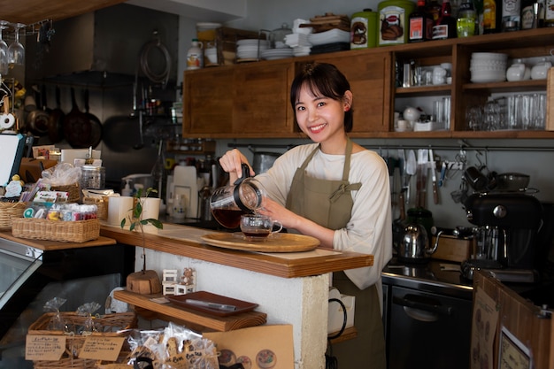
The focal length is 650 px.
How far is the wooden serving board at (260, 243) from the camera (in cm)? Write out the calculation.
Endpoints: (204, 242), (320, 242)
Physical size: about 34.3 cm
Apparent size = 320 - 204 = 116 px
Distance from the camera = focal length * physical size / apparent size = 650 * 34.3 / 116 = 192.2 cm
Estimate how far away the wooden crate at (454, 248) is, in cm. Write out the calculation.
Endpoints: (437, 246), (472, 252)
Physical size: about 21.3 cm
Apparent size = sqrt((472 - 437)^2 + (252 - 246)^2) = 36 px
Distance from the camera = focal length * physical size / apparent size = 650 * 21.3 / 36 = 384.6 cm
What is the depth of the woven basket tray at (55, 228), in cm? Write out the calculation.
Endpoints: (11, 229), (99, 231)
Physical size: about 28.9 cm
Apparent size = sqrt((99 - 11)^2 + (231 - 229)^2) = 88 px
Distance from the camera = focal length * physical size / apparent size = 650 * 28.9 / 88 = 213.5 cm
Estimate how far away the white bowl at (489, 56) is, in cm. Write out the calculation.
Endpoints: (471, 55), (507, 56)
Physical size: about 21.3 cm
Apparent size = sqrt((507 - 471)^2 + (56 - 55)^2) = 36 px
Distance from the camera = focal length * physical size / apparent size = 650 * 21.3 / 36 = 384.6 cm
